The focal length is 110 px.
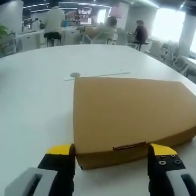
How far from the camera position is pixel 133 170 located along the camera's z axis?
0.162 metres

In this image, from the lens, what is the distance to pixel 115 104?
0.554 feet

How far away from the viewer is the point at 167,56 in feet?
10.584

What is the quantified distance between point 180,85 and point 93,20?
3454mm

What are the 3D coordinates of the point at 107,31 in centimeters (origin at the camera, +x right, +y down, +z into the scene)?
(16.0, -142.3, 207.1)

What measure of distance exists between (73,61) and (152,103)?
1.511 feet

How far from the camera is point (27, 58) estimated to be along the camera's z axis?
565mm

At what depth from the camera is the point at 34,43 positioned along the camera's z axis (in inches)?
90.41

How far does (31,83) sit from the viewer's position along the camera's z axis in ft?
1.161

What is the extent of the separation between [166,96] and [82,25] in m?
3.371

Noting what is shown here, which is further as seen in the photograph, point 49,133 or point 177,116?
point 49,133

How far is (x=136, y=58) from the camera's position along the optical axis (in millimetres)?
707

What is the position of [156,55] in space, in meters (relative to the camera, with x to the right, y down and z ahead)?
(2.232, -1.636, 3.642)

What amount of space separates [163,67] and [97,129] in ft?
2.351

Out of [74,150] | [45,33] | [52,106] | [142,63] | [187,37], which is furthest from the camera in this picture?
[187,37]

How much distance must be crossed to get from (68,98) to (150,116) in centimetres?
22.6

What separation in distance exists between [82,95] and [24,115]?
0.180 m

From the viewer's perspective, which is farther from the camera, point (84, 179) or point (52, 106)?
point (52, 106)

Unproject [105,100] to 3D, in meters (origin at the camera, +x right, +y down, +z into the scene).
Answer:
(0.012, 0.004, 0.175)

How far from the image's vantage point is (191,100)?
186 mm

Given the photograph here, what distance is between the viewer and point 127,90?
19.8 centimetres

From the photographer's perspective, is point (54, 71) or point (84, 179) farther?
point (54, 71)

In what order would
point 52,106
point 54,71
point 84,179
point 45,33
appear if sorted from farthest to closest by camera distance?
point 45,33 → point 54,71 → point 52,106 → point 84,179
